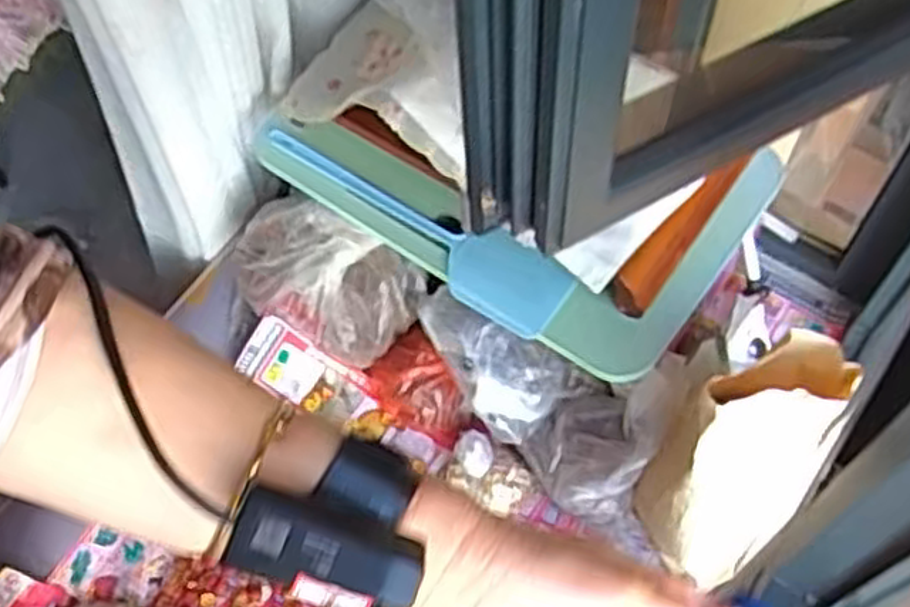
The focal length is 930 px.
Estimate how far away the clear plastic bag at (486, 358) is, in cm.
117.0
